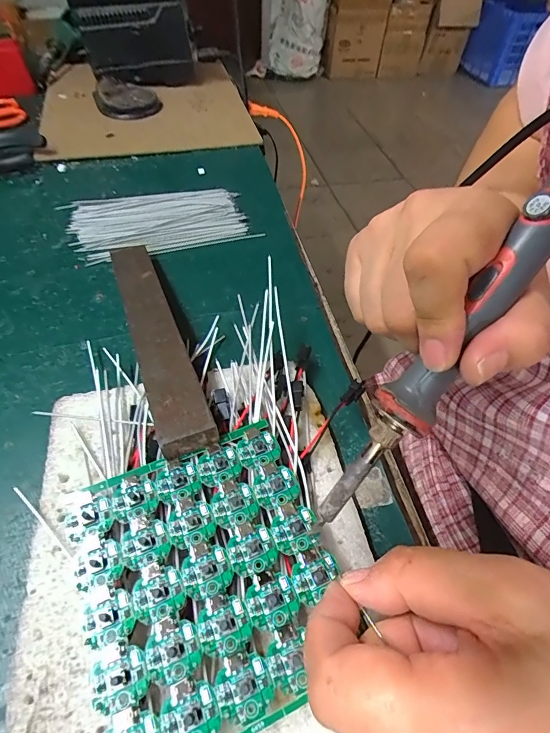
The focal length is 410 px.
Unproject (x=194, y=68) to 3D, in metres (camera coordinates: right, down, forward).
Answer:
(-0.115, -0.429, 0.585)

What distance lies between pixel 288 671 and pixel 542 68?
1.189 feet

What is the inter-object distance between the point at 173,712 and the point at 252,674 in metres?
0.03

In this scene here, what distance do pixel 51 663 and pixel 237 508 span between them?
0.320ft

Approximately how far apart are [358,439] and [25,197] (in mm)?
406

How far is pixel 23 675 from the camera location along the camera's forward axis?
0.17m

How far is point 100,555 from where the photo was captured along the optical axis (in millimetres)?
182

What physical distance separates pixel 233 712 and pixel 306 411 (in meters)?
0.14

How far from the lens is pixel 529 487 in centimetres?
20.2

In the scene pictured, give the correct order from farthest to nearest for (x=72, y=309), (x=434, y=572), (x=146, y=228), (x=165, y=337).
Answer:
1. (x=146, y=228)
2. (x=72, y=309)
3. (x=165, y=337)
4. (x=434, y=572)

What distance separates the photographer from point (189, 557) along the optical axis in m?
0.18

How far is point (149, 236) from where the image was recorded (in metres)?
0.37

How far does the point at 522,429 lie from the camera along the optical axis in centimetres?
19.3

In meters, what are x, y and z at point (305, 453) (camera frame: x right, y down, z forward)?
(0.017, 0.048, 0.224)

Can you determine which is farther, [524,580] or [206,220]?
[206,220]

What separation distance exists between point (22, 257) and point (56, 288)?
0.184 feet

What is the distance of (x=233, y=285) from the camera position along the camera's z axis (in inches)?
13.43

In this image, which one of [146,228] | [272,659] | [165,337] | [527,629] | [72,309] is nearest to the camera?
[527,629]

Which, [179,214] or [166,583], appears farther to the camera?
[179,214]

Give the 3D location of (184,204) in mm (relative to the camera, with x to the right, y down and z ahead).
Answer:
(-88, -158, 396)

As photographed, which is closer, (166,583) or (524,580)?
(524,580)

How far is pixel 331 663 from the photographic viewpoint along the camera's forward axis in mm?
119

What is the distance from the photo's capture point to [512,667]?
106 mm
